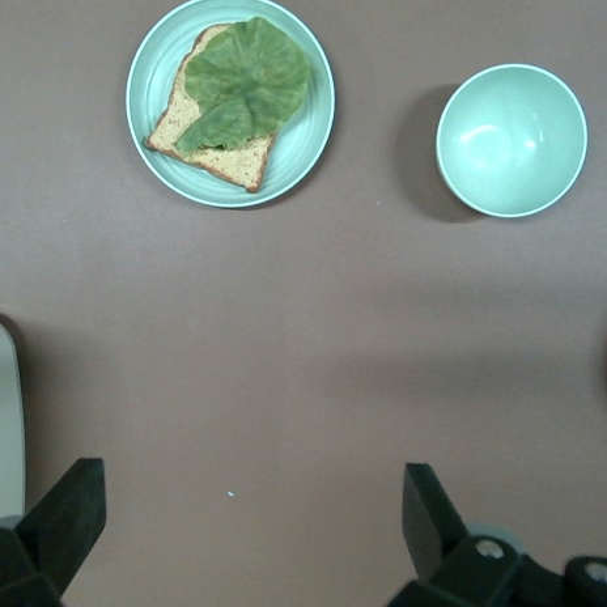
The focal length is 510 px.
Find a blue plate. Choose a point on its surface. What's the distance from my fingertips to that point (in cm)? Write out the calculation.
Where the fingertips would meet: pixel (254, 490), depth ≈ 16.4 cm
Blue plate: pixel (301, 141), depth ≈ 49.4 cm
Forward = object depth - fingertip depth = 49.4 - 16.4 = 33.0 cm
Right of the fingertips ≈ 2.5 cm
Down from the fingertips ≈ -21.5 cm
Total distance = sqrt(forward^2 + right^2 + down^2) = sqrt(33.0^2 + 2.5^2 + (-21.5)^2) = 39.5 cm
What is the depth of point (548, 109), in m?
0.467
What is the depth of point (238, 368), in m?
0.528
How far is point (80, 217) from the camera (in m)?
0.516
